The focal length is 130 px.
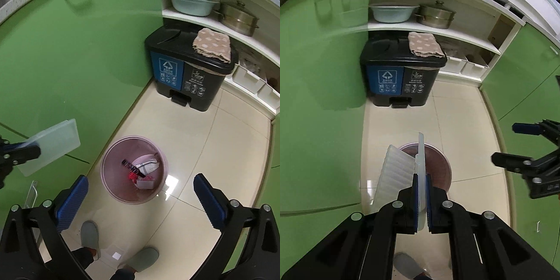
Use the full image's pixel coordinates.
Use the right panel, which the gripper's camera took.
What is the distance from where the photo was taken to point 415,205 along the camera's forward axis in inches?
2.93

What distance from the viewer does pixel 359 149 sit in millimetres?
634

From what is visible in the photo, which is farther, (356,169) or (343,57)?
(356,169)

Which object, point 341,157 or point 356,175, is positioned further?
point 356,175

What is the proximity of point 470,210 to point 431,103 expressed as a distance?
726mm

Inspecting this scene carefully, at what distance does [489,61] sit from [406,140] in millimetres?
947

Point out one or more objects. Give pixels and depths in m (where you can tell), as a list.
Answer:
- basin (392, 12)
- pink waste bin (441, 169): 0.454 m
- clear plastic food container (397, 169)
- steel pot (435, 15)

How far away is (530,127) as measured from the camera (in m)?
0.155

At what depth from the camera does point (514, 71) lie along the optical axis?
62.4 centimetres

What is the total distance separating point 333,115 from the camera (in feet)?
0.992

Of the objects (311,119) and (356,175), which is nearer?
(311,119)

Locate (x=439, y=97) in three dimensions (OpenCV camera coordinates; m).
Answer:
(0.144, -0.310, 0.925)

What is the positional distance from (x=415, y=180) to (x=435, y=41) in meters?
0.721

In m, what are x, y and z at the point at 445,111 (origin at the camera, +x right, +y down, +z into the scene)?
(0.175, -0.192, 0.880)

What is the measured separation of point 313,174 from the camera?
0.628 feet

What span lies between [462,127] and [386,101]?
1.706 ft

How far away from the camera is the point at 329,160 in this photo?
0.272m

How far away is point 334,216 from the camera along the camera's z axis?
247mm
